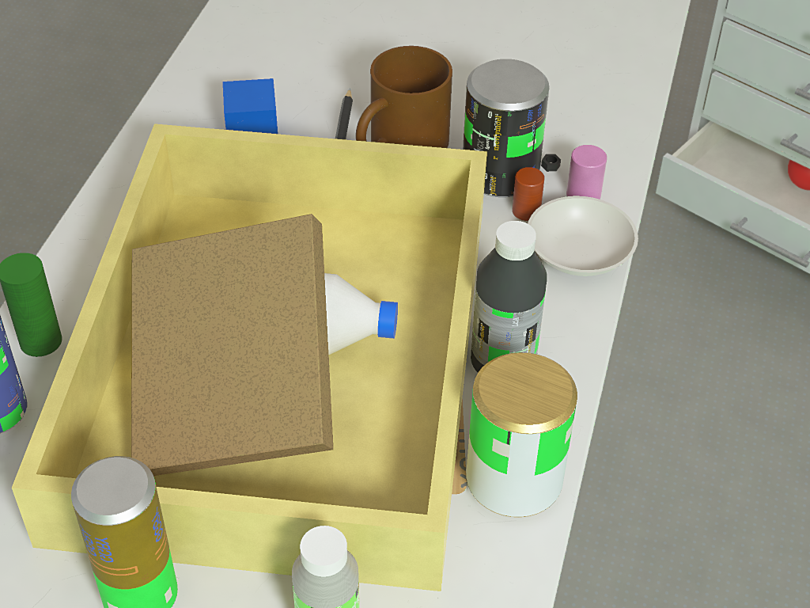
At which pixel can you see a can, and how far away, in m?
[125, 533], 0.822 m

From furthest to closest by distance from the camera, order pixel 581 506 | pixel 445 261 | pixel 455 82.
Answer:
pixel 581 506
pixel 455 82
pixel 445 261

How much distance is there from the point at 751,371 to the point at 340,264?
1.27m

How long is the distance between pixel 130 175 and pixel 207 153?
0.11 metres

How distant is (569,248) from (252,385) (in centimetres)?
35.0

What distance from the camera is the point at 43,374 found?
1.06 metres

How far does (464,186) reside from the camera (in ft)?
3.82

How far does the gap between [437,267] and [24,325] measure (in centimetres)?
35.4

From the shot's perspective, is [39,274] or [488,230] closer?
[39,274]

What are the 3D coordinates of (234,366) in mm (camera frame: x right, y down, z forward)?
(-127, 47, 971)

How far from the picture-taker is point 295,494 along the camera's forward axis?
98.2 cm

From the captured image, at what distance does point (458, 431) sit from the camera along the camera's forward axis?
102.0 centimetres

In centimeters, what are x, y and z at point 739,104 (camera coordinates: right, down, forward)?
(58.7, -34.9, 227.7)

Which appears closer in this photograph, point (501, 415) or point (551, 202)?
point (501, 415)

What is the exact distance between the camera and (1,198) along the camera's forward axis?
8.232 ft

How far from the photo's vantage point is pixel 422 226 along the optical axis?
1.19 meters

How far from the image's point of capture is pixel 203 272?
1005 millimetres

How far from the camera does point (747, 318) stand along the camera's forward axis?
231.6 cm
